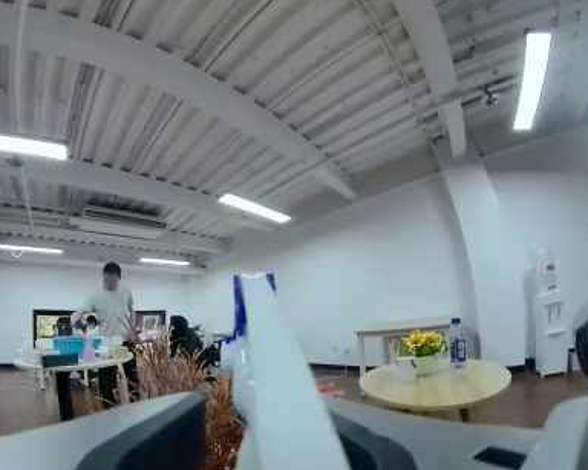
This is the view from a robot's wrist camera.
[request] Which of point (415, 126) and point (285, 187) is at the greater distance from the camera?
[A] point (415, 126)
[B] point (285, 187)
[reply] [B] point (285, 187)
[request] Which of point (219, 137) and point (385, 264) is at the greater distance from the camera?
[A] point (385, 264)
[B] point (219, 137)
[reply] [A] point (385, 264)
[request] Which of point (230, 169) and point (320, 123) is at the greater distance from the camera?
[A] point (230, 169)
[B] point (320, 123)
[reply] [A] point (230, 169)
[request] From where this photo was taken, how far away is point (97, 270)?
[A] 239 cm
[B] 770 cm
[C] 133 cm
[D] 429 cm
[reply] [D] 429 cm
